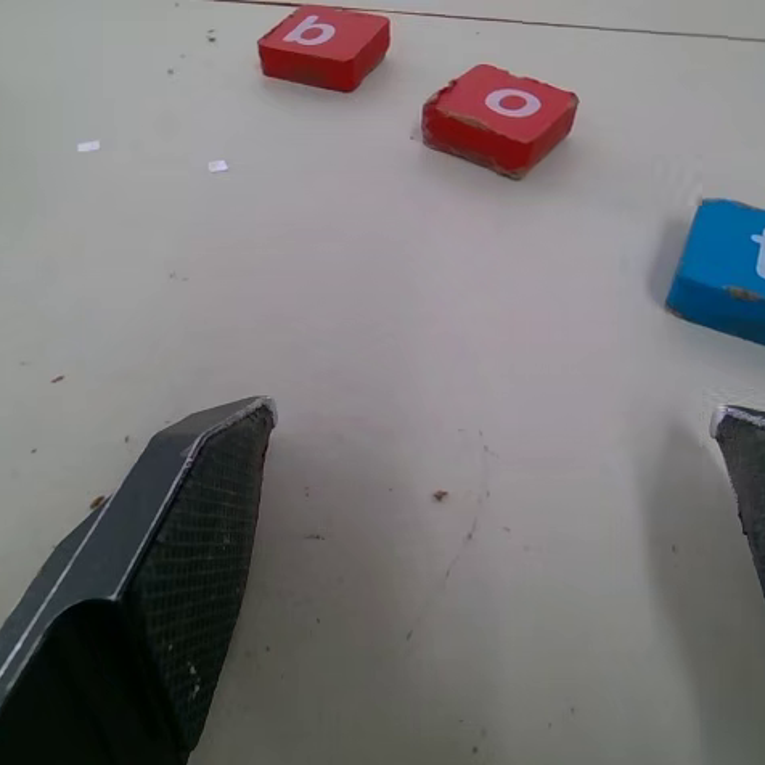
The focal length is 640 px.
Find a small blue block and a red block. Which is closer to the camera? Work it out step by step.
Small blue block: pixel (764, 277), depth ≈ 12.2 cm
Red block: pixel (495, 119), depth ≈ 15.7 cm
Compare the depths: 12.2 < 15.7
Answer: small blue block
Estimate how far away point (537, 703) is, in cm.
8.8
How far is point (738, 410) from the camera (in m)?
0.093
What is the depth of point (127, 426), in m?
0.116
